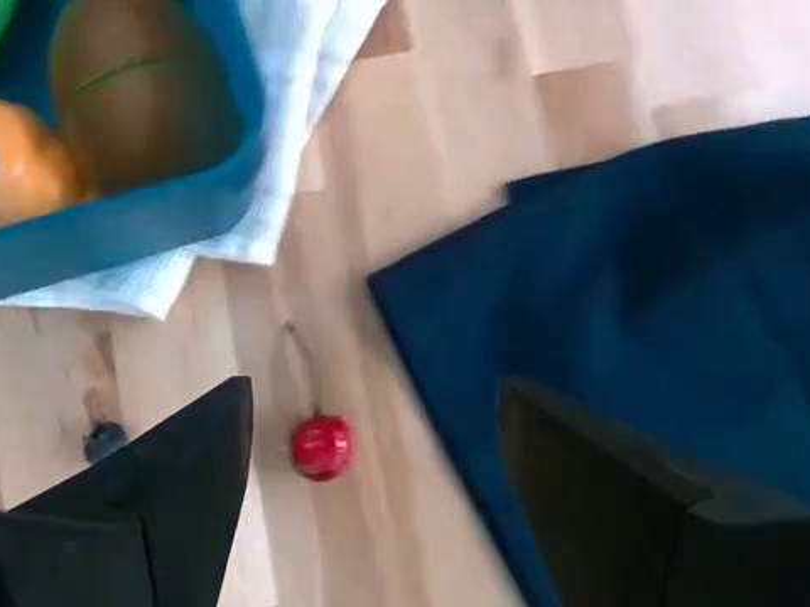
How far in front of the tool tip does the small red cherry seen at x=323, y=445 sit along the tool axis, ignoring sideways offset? The remaining forward travel before the fingers are even with the small red cherry seen at x=323, y=445 is 5.7 centimetres.
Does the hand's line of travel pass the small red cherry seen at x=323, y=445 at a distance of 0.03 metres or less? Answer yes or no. No
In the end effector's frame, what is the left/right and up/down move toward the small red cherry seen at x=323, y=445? Aligning the claw with the small red cherry seen at x=323, y=445 in gripper coordinates takes 1.3 centimetres left and 5.1 centimetres down.
